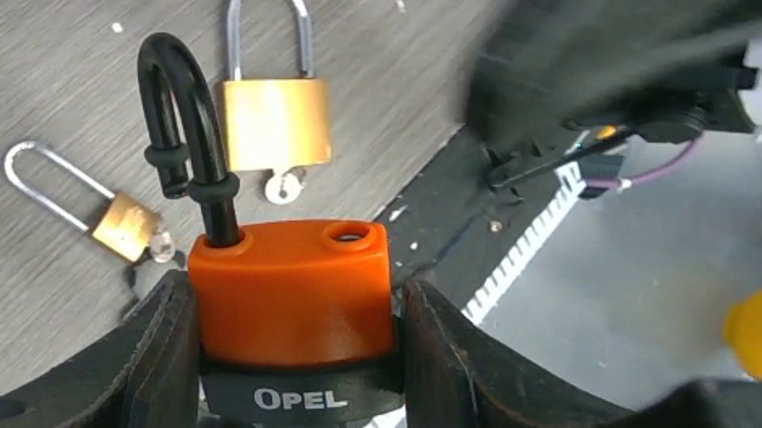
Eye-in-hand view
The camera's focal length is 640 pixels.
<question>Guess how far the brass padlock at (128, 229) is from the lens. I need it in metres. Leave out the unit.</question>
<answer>0.323</answer>
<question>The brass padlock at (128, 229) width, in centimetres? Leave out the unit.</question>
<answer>2.5</answer>
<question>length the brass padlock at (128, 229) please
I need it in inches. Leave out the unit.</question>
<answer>3.8</answer>
